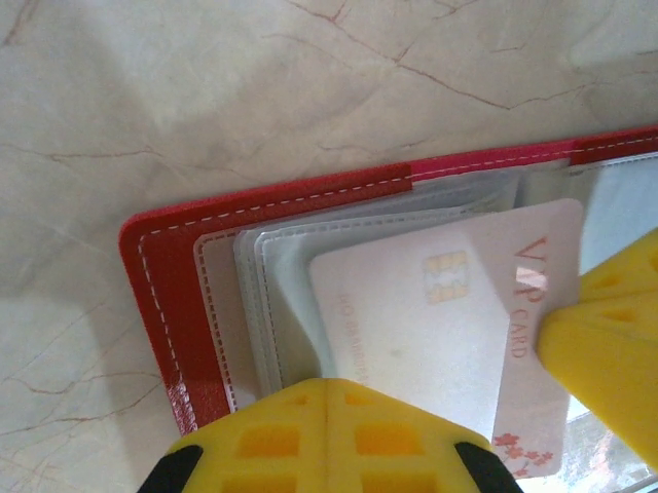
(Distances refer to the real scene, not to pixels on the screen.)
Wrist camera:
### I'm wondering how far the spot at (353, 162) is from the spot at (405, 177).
Around 0.012 meters.

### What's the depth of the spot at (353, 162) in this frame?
It's roughly 0.082 meters from the lens.

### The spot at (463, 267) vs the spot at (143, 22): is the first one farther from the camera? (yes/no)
yes

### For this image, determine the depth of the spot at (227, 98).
I'd estimate 0.069 meters.

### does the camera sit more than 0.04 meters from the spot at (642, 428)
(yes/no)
yes

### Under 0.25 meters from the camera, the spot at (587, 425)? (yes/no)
yes

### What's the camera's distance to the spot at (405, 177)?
Somewhere near 0.085 meters.

